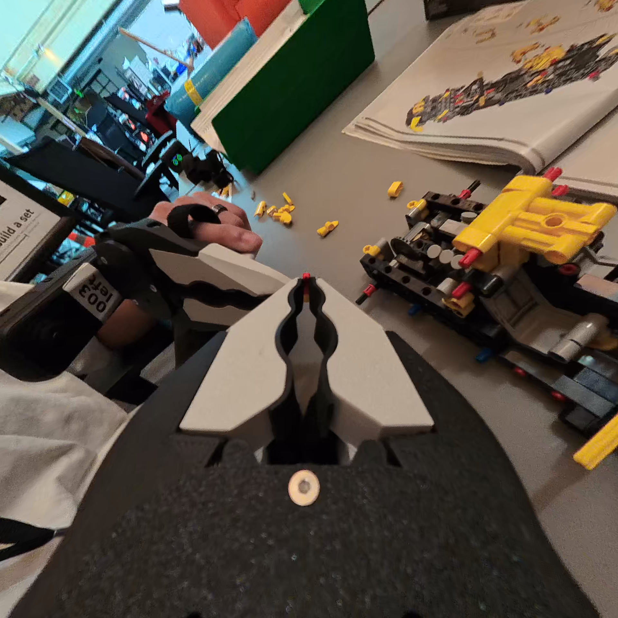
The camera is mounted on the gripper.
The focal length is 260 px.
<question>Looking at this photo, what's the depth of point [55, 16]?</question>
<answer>3823 mm</answer>
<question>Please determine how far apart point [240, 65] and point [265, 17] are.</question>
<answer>799 mm</answer>
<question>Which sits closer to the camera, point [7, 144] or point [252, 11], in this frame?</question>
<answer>point [252, 11]</answer>
